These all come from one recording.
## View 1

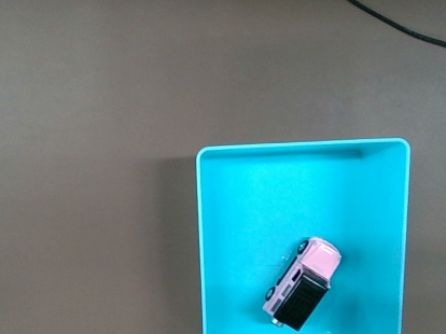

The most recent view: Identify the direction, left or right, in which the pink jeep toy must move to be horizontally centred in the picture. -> Left
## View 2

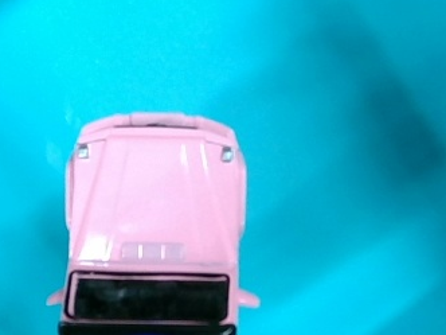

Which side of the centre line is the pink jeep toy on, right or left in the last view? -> Left
